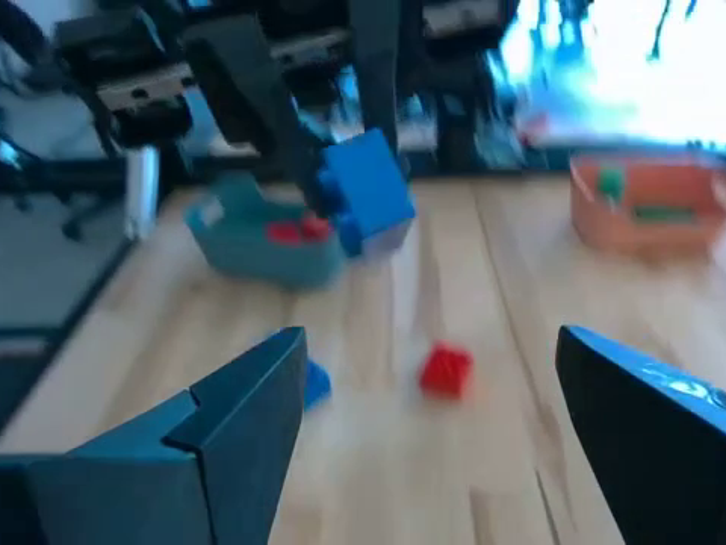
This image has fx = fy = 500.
Question: Toward the red block at column 446, row 373: does the teal tray at column 230, row 214 go closer to the camera or farther from the camera?
[A] closer [B] farther
Answer: A

Question: Which side of the red block at column 446, row 373 is the teal tray at column 230, row 214 on in the image, left or right?
[A] right [B] left
Answer: B

Question: Starting from the teal tray at column 230, row 214, which way in the image do you go to reach the red block at column 446, row 373: up or down?
[A] up [B] down
Answer: B

